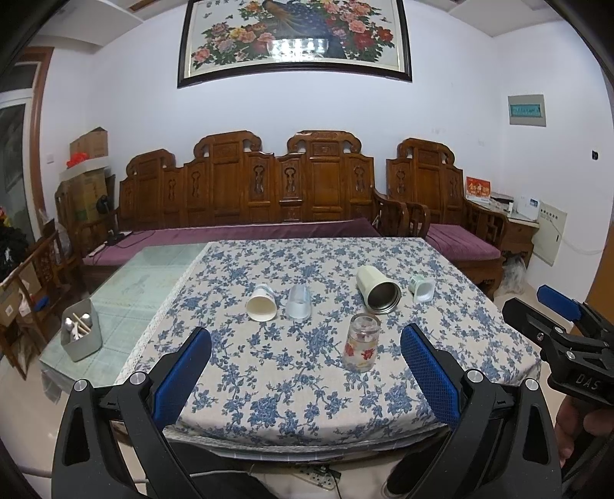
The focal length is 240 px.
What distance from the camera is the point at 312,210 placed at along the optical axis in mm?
1624

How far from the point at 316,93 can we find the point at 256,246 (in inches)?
49.26

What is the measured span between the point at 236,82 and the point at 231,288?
1563mm

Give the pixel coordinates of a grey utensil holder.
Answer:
(81, 333)

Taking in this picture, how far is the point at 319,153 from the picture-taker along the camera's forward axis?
153.4 cm

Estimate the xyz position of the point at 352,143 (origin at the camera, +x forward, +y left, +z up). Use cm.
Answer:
(150.7, -32.5, 83.4)

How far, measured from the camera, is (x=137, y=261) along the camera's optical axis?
2.767 feet

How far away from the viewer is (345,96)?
139.0 cm

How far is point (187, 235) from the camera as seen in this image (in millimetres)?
1443

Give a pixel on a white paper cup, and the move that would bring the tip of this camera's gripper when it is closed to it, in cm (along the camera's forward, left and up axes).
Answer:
[262, 301], offset (39.8, 10.2, -5.9)

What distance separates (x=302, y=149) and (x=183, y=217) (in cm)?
102.5

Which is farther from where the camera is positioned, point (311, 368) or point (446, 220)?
point (446, 220)

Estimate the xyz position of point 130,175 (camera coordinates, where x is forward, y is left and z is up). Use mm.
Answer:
(1499, 1504, 731)

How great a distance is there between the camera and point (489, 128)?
1398 millimetres

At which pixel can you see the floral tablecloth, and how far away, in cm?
(292, 369), 41.6 cm

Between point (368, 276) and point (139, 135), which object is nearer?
point (368, 276)

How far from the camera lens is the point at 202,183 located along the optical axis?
1561mm

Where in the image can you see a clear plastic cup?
[298, 301]

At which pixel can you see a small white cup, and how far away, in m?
(422, 287), 0.587 m

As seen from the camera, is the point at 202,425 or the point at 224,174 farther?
the point at 224,174

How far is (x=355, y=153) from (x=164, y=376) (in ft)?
5.64

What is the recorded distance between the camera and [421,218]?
3.757 feet

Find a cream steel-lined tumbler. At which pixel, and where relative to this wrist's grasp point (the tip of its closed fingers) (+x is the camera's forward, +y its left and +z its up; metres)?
(377, 289), offset (0.444, -0.178, -0.037)
